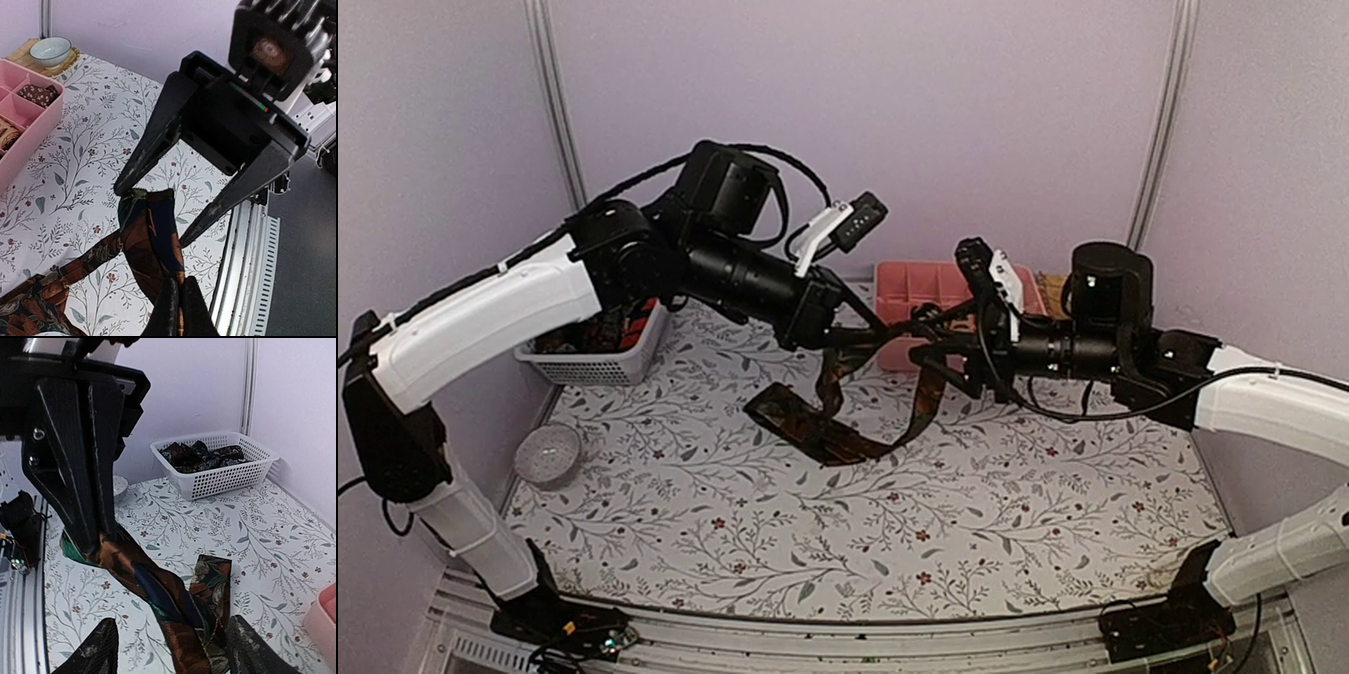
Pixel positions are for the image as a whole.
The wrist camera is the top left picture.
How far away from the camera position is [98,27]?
62.3 cm

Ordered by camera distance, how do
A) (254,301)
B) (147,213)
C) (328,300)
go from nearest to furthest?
1. (147,213)
2. (254,301)
3. (328,300)

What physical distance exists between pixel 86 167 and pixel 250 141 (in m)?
0.377

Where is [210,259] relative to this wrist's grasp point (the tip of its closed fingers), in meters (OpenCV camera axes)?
(0.075, 0.125, 0.335)

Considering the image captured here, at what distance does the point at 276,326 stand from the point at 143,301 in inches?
11.17

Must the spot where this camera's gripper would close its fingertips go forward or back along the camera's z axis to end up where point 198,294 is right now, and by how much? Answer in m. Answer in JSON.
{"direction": "back", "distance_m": 0.017}

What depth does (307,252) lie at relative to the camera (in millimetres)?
494

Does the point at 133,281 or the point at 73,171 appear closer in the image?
the point at 133,281

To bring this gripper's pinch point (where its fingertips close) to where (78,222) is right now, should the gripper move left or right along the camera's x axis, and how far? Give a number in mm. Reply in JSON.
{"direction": "left", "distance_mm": 164}

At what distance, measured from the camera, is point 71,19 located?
61.6 centimetres

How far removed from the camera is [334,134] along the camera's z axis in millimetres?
632

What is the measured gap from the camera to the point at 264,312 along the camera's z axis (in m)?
0.393

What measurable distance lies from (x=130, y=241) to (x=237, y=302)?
390mm

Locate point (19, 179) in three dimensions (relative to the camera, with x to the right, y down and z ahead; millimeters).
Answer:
(-285, 23, 400)

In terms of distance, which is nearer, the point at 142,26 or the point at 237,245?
the point at 237,245

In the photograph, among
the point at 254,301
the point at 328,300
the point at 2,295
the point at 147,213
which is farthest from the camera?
the point at 328,300

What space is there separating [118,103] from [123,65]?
21.9 centimetres

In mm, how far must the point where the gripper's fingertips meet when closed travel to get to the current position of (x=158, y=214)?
33

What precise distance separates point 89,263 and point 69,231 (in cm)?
6.5

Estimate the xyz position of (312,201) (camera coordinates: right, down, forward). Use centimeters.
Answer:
(40.9, 9.6, 58.8)

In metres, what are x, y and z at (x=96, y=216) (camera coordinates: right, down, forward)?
(-0.130, 0.086, 0.413)

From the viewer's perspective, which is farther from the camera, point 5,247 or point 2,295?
point 5,247

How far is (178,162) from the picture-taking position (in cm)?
52.7

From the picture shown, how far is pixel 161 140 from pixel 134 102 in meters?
0.482

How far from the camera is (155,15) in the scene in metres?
0.553

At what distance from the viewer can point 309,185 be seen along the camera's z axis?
618 mm

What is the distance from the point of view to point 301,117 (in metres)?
0.415
